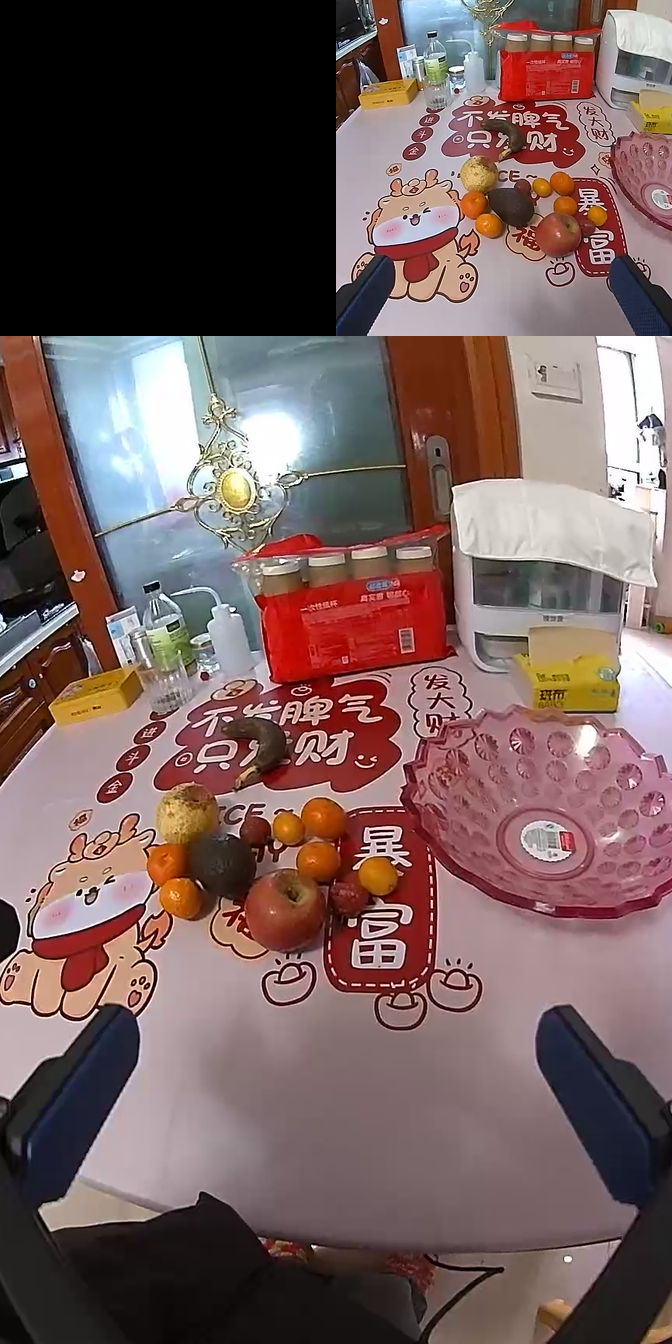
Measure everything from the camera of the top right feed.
[request] Tell me how wide the dark avocado seen at 511,206 is. A rough figure will do.
[reply] 2 inches
[request] The length of the dark avocado seen at 511,206 is what? A rough figure will do.
[reply] 3 inches
[request] Between the dark avocado seen at 511,206 and the blackened banana seen at 515,137, which is at greater depth?
[reply] The blackened banana
[request] What distance separates the yellow tin seen at 388,94 from the camera? A rough figure will do.
[reply] 28 inches
